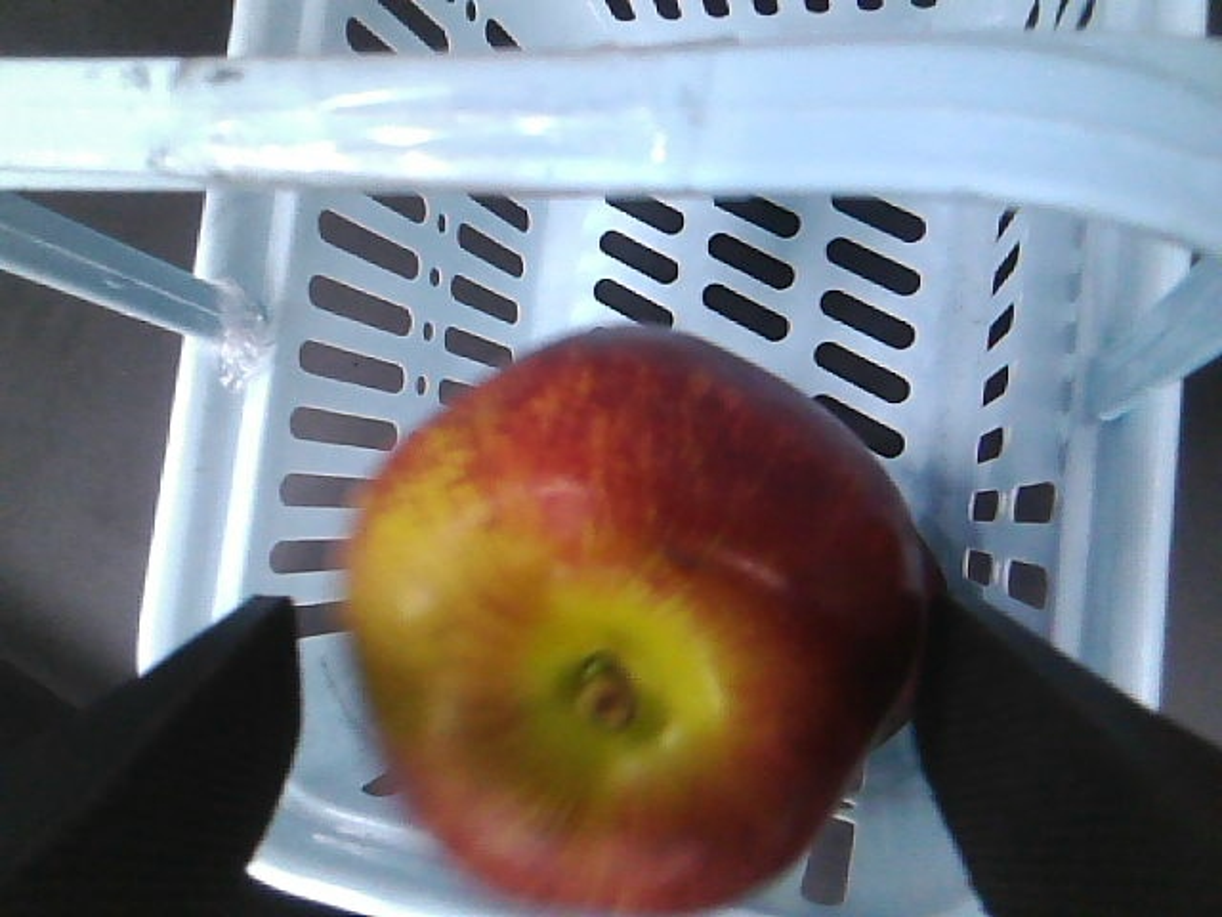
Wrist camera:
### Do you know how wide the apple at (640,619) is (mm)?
67mm.

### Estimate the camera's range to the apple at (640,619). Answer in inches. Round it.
4in.

